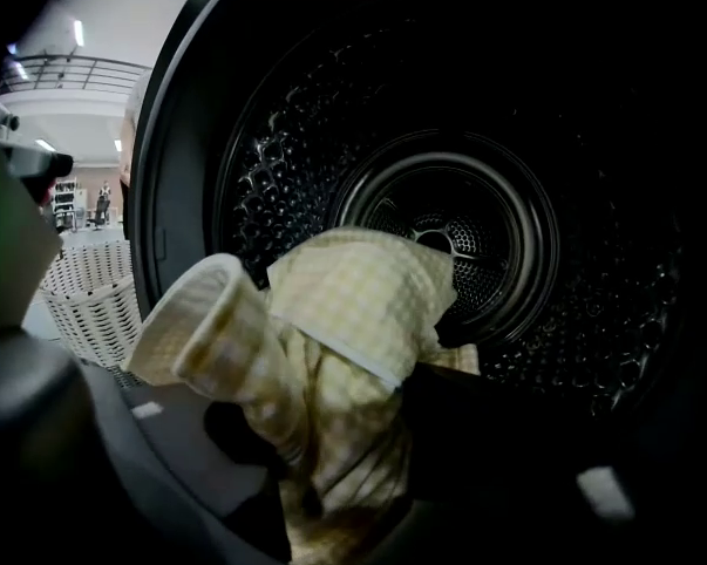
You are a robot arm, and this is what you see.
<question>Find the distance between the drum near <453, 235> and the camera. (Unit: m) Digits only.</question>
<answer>0.385</answer>
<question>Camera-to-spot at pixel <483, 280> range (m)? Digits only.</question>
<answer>0.359</answer>
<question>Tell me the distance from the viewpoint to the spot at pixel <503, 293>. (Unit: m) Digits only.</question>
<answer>0.334</answer>
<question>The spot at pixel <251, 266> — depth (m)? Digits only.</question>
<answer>0.295</answer>
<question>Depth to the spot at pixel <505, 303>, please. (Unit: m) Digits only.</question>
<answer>0.328</answer>
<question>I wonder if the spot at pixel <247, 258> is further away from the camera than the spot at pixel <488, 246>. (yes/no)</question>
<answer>No</answer>
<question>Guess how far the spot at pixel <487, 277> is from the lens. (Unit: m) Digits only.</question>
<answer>0.354</answer>
